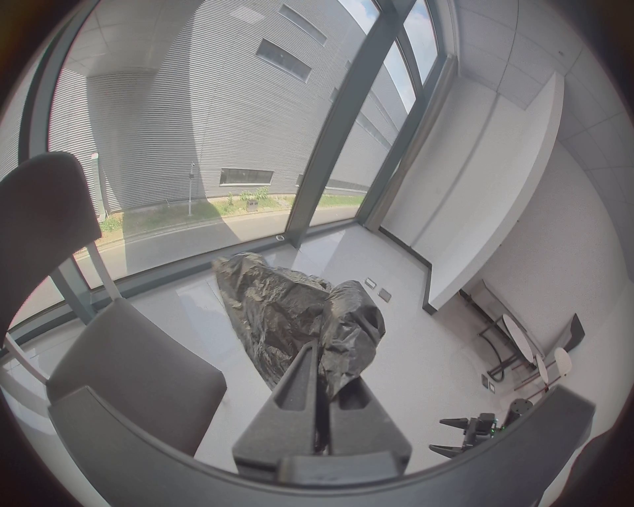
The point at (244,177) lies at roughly 87.2 cm from the camera.
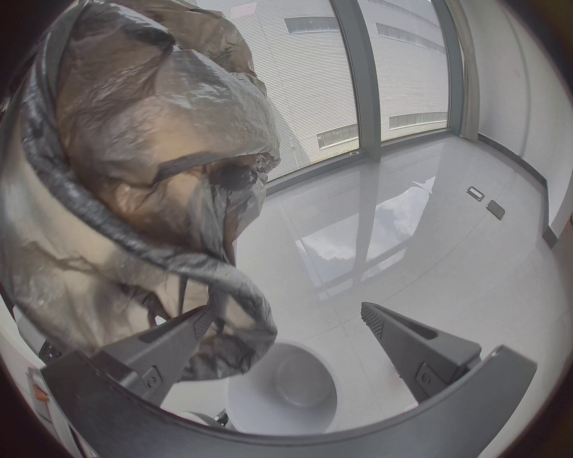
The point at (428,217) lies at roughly 58.7 cm from the camera.
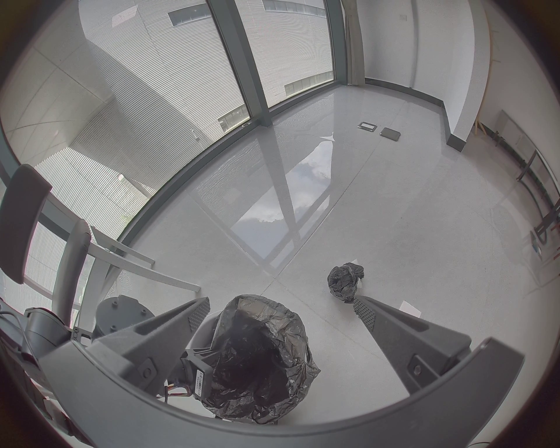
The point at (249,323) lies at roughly 22.7 cm from the camera.
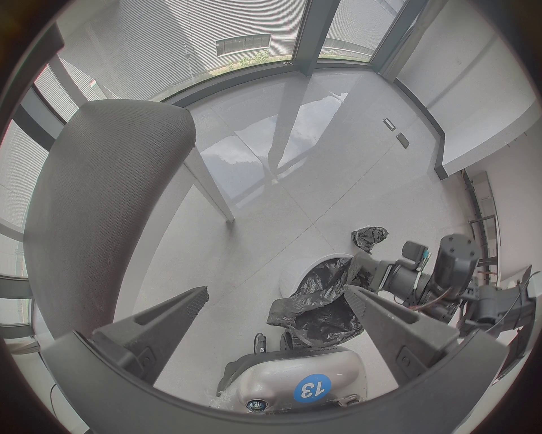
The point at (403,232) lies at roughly 63.3 cm from the camera.
